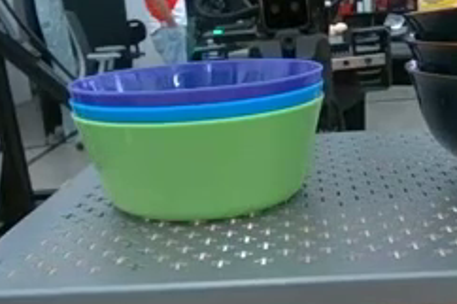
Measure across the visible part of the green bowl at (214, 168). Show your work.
Physical size ≈ 9.4 cm
Opposite edges: (99, 171), (310, 155)
Size in pixels = √((310 − 99)² + (171 − 155)²) = 212 px
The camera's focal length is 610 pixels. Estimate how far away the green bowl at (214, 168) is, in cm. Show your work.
Depth = focal length × physical size / size in pixels = 610 × 9.4 / 212 = 27.0 cm
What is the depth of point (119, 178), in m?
0.257
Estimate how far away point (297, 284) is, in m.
0.206
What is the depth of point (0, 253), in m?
0.250
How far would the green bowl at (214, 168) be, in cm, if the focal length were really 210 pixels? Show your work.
Depth = focal length × physical size / size in pixels = 210 × 9.4 / 212 = 9.3 cm
